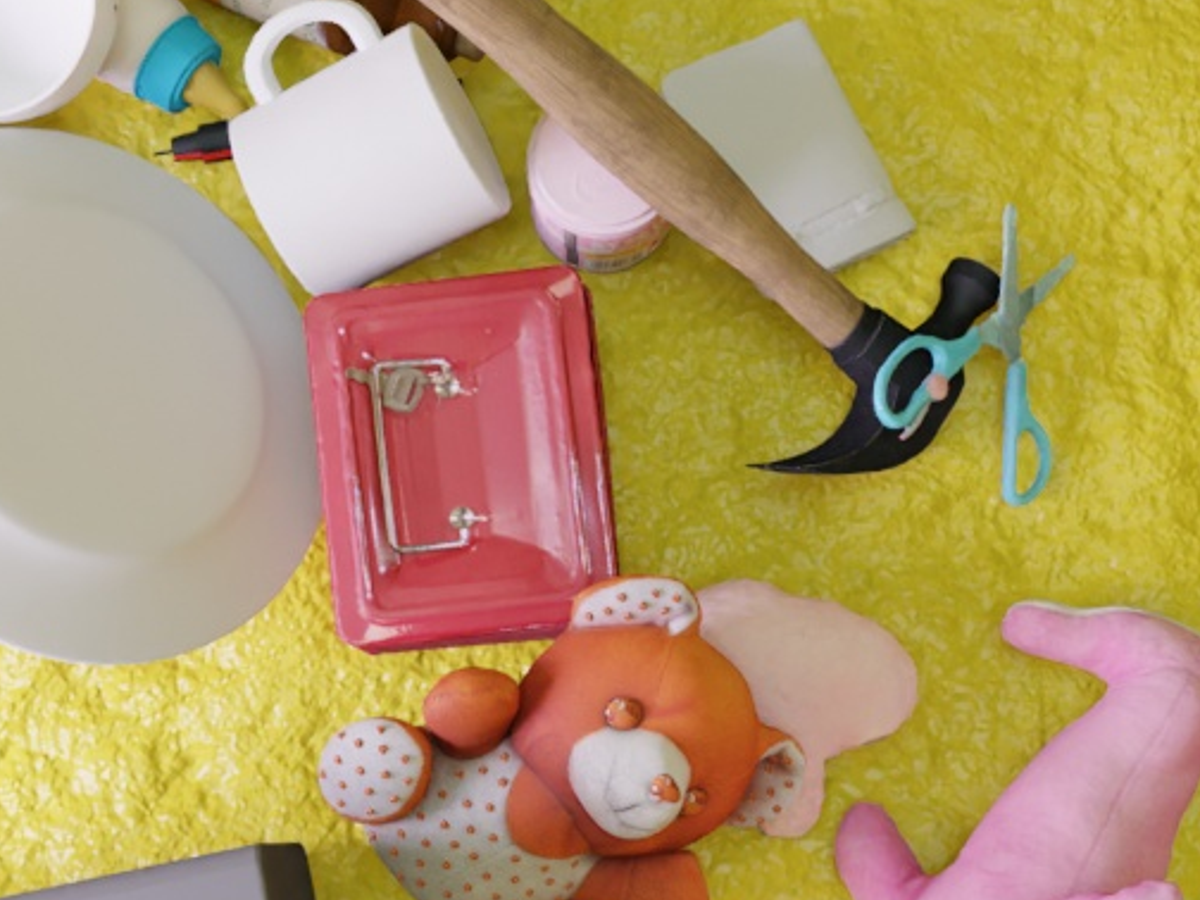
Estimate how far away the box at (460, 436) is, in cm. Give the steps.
Edges: (445, 278), (482, 644)
True size ≈ 15.8 cm
Size in the image = √((482 - 445)² + (644 - 278)²) = 368 px
Focal length ≈ 2180 px
Depth = focal length · true size / size in the image = 2180 · 15.8 / 368 = 93.6 cm
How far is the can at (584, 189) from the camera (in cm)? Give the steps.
Edges: (529, 138), (654, 251)
True size ≈ 7.4 cm
Size in the image = √((654 - 529)² + (251 - 138)²) = 169 px
Depth = focal length · true size / size in the image = 2180 · 7.4 / 169 = 95.5 cm
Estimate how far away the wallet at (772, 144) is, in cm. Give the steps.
Edges: (726, 48), (844, 267)
True size ≈ 11.2 cm
Size in the image = √((844 - 726)² + (267 - 48)²) = 249 px
Depth = focal length · true size / size in the image = 2180 · 11.2 / 249 = 98.1 cm
